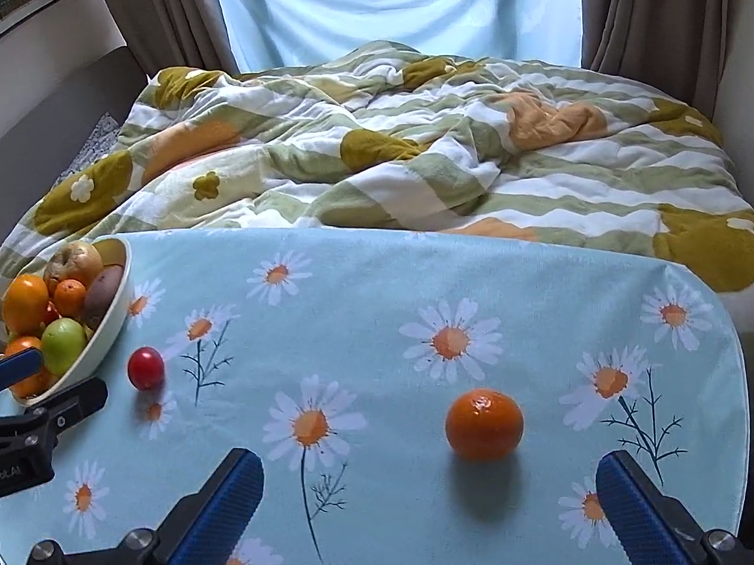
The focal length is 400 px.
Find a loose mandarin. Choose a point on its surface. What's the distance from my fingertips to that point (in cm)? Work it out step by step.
Where the fingertips would meet: pixel (429, 452), depth: about 12.9 cm
Loose mandarin: pixel (483, 423), depth: about 18.0 cm
Ahead = object depth - fingertip depth = 18.0 - 12.9 = 5.1 cm
Right of the fingertips: about 2.5 cm
Down from the fingertips: about 0.1 cm
Distance = sqrt(ahead^2 + right^2 + down^2) = sqrt(5.1^2 + 2.5^2 + 0.1^2) = 5.7 cm
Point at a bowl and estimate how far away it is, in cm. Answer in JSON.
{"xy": [116, 314], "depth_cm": 25.9}
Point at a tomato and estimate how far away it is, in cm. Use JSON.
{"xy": [146, 367], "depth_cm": 23.3}
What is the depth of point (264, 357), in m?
0.252
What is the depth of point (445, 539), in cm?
18.1
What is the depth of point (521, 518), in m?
0.182
